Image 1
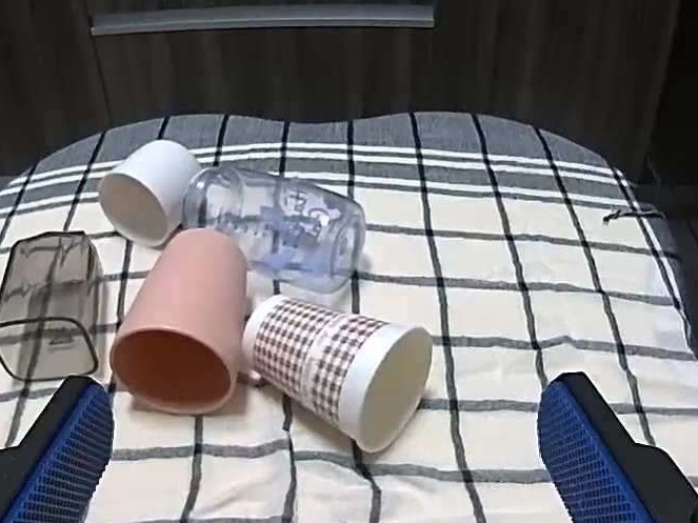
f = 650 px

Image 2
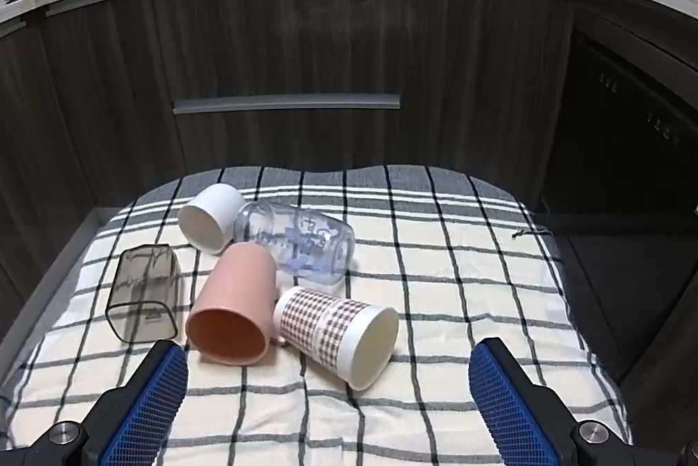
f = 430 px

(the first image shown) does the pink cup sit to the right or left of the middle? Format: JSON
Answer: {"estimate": "left"}
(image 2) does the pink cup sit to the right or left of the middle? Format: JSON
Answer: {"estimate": "left"}
